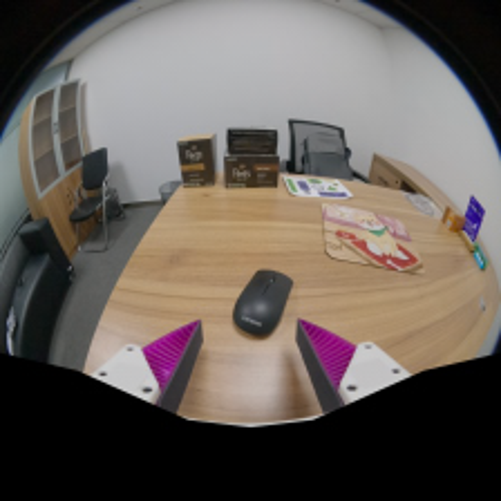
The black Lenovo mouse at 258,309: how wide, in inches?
2.1 inches or so.
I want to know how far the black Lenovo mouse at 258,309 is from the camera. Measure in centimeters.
Its depth is about 22.7 centimeters.
